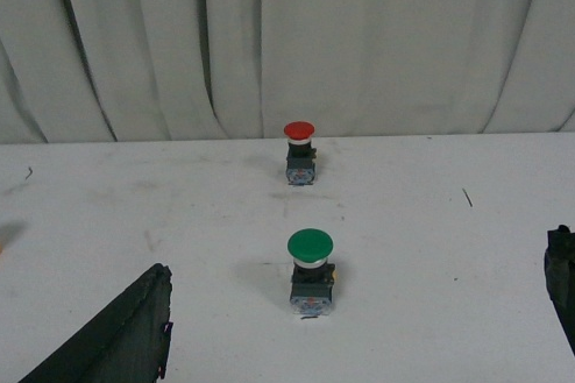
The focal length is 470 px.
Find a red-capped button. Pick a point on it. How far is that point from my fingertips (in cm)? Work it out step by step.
Where the fingertips would meet: at (339, 265), depth: about 10.0 cm
Red-capped button: at (298, 129), depth: about 57.0 cm
Forward = object depth - fingertip depth = 57.0 - 10.0 = 47.0 cm
Right of the fingertips: about -1.4 cm
Down from the fingertips: about -6.1 cm
Distance = sqrt(forward^2 + right^2 + down^2) = sqrt(47.0^2 + (-1.4)^2 + (-6.1)^2) = 47.4 cm
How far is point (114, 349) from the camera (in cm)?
7.5
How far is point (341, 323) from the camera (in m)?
0.41
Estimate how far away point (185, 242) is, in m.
0.51
